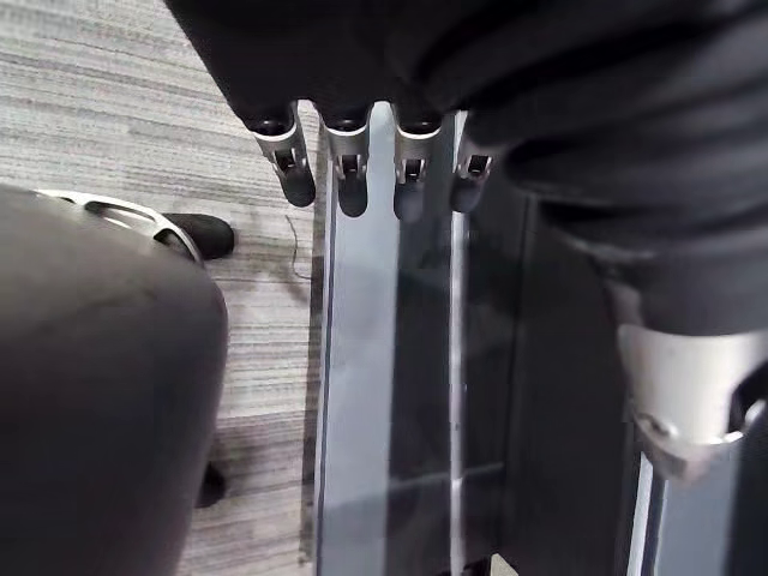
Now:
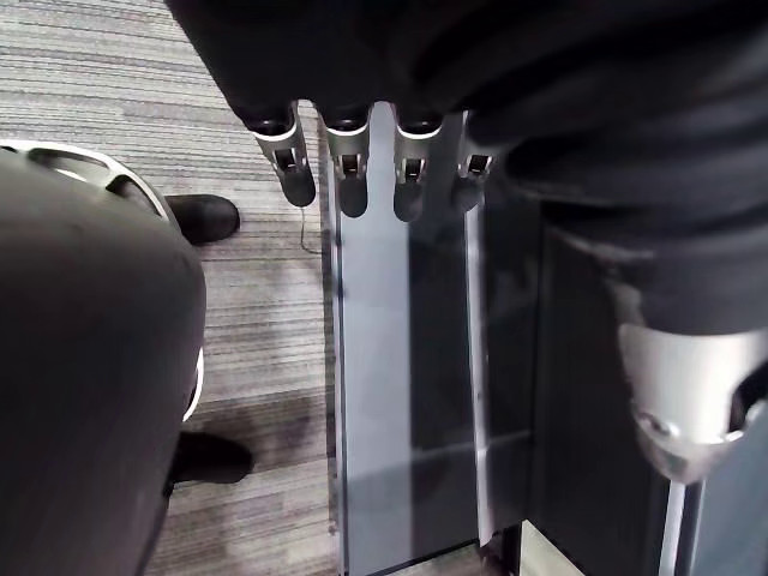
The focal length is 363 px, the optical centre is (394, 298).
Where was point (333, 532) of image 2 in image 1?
[302, 563]
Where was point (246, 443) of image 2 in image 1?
[221, 466]
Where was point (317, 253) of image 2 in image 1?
[307, 278]
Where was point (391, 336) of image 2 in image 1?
[376, 363]
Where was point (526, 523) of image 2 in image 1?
[495, 557]
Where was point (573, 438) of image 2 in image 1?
[544, 471]
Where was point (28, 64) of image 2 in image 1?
[39, 75]
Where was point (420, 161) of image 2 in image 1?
on the gripper
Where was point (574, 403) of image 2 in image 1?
[546, 437]
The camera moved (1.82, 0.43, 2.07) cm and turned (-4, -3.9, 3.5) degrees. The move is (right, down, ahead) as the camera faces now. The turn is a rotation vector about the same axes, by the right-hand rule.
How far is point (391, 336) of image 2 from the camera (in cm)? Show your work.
Match in image 1: (376, 363)
Lens distortion: small
Corrected for the turn = (376, 363) rotated by (4, 3.9, -3.5) degrees = (404, 337)
Disparity in x = 404 - 391 = 13 px
Pixels from centre = 404 - 394 = 10 px
Depth = (focal length * move right - pixels from centre * move ahead) / disparity = (363 * 1.82 - 10 * 2.07) / 13 = (660.66 - 20.7) / 13 = 639.96 / 13 = 49.2 cm
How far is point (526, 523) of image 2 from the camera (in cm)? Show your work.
Match in image 1: (495, 557)
Lens distortion: small
Corrected for the turn = (495, 557) rotated by (4, 3.9, -3.5) degrees = (532, 519)
Disparity in x = 532 - 526 = 6 px, too small to triangulate
Depth by eye: about 63.9 cm
